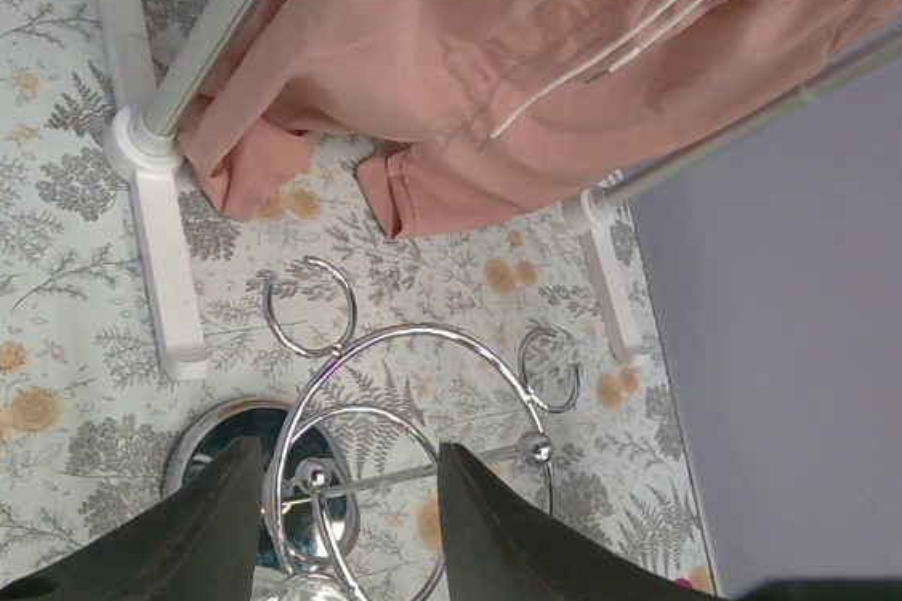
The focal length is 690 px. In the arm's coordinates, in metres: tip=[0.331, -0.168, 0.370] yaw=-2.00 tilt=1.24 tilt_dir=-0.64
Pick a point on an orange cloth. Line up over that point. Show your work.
Orange cloth: pixel (394, 56)
Spot straight below the gripper: (69, 540)
Error right in the image ≈ 0.122 m
Error up in the image ≈ 0.284 m
Image right, in the arm's axes = (cos(yaw), sin(yaw)) = (cos(-2.00), sin(-2.00)) = (-0.416, -0.909)
Image up, in the arm's axes = (-sin(yaw), cos(yaw)) = (0.909, -0.416)
Move = error right × image right + error up × image up = 0.122 × (-0.416, -0.909) + 0.284 × (0.909, -0.416) = (0.207, -0.229) m
Target = tip + move = (0.331, -0.168) + (0.207, -0.229) = (0.538, -0.397) m
Length of the move = √(0.207² + (-0.229)²) = 0.309 m
Lined up to begin with (within 0.02 m)? 0.309 ≥ 0.02, so no
